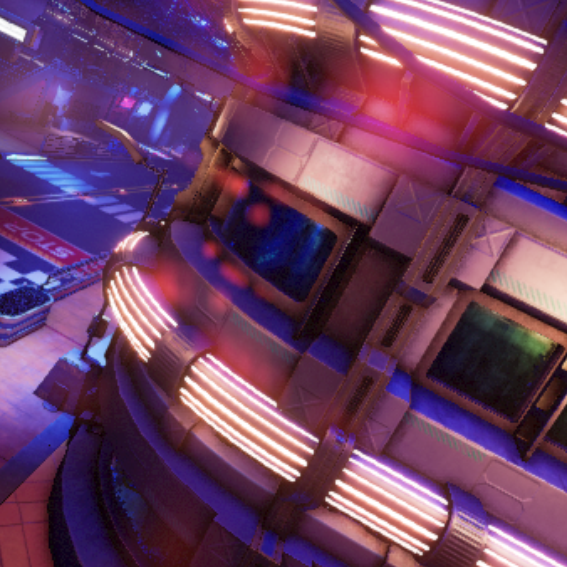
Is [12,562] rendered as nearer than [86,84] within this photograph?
Yes

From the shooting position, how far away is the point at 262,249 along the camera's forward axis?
7569 millimetres

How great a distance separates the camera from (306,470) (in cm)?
623

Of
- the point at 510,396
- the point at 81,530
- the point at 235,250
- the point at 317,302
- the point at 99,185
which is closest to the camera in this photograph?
the point at 317,302

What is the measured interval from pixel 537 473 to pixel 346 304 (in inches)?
112

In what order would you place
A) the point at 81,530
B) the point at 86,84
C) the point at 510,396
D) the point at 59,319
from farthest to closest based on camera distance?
the point at 86,84
the point at 59,319
the point at 81,530
the point at 510,396

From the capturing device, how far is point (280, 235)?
24.2 feet

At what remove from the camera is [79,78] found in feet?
141

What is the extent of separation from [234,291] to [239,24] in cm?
377

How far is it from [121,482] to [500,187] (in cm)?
728

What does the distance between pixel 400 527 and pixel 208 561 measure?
7.90 feet

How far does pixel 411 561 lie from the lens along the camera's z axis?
7334mm

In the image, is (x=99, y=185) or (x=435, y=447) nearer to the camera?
(x=435, y=447)

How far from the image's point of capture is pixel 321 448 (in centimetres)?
614

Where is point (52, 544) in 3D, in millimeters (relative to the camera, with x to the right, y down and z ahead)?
(-3759, 4168, 8765)

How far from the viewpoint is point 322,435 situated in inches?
248

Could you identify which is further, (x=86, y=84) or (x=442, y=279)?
(x=86, y=84)

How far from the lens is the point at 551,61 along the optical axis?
200 inches

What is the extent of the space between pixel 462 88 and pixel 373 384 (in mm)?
3981

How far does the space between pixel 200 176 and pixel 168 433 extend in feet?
15.4

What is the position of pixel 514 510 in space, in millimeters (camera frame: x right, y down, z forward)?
(2588, 2547, 6704)

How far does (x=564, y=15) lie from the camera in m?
5.17

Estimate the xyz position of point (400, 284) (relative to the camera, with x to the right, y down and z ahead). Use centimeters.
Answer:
(122, -2, 594)
